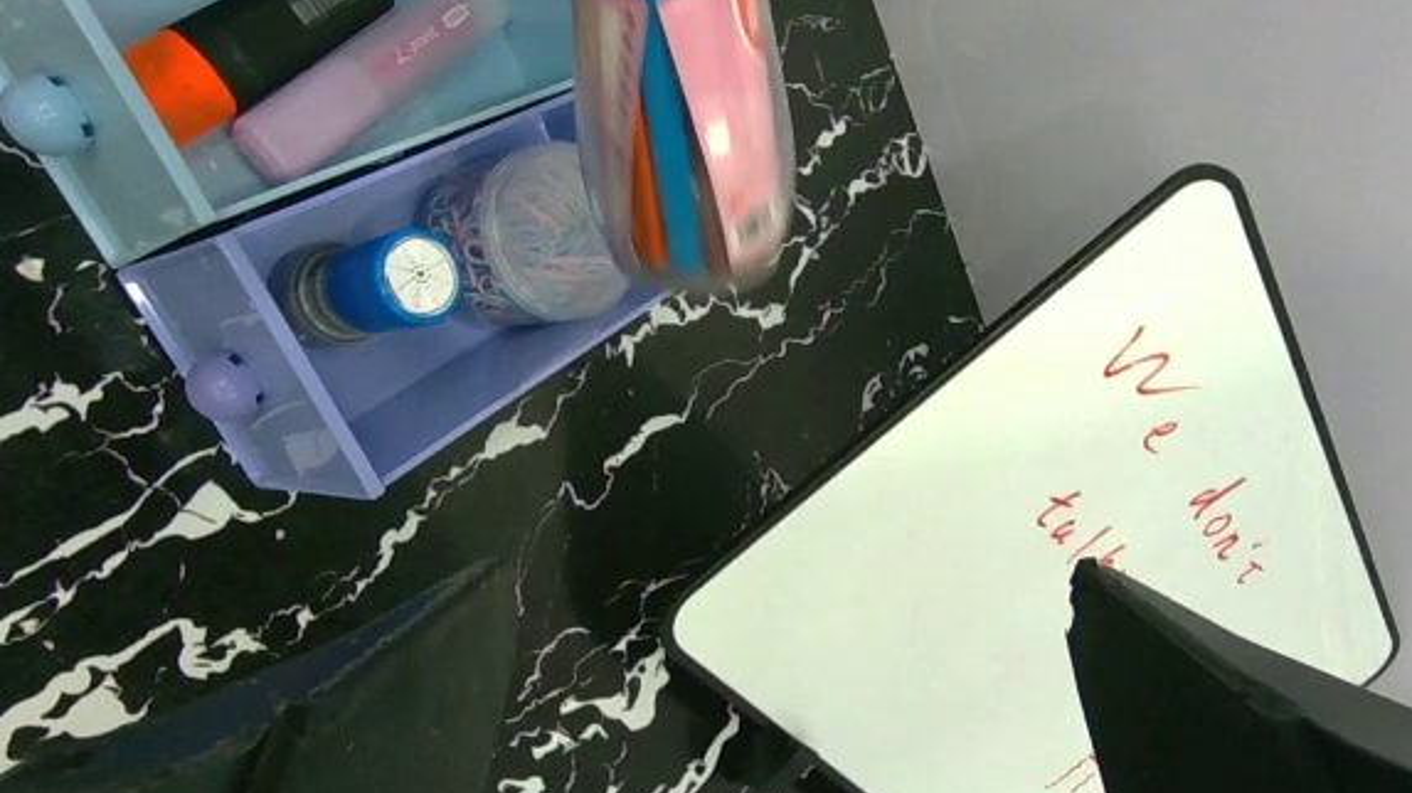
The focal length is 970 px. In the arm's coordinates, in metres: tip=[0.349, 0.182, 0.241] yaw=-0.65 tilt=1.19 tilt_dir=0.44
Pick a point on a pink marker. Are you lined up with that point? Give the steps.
Pink marker: pixel (304, 124)
Going straight down, the gripper lands at: (242, 572)
Gap right in the picture ≈ 0.002 m
Gap up in the picture ≈ 0.137 m
Picture right, in the arm's axes = (cos(yaw), sin(yaw)) = (cos(-0.65), sin(-0.65)) = (0.796, -0.605)
Picture up, in the arm's axes = (-sin(yaw), cos(yaw)) = (0.605, 0.796)
Move = gap right × picture right + gap up × picture up = 0.002 × (0.796, -0.605) + 0.137 × (0.605, 0.796) = (0.084, 0.108) m
New position = tip + move = (0.349, 0.182) + (0.084, 0.108) = (0.433, 0.290) m
Length of the move = √(0.084² + 0.108²) = 0.137 m
Lined up (within 0.02 m)? 0.137 ≥ 0.02, so no
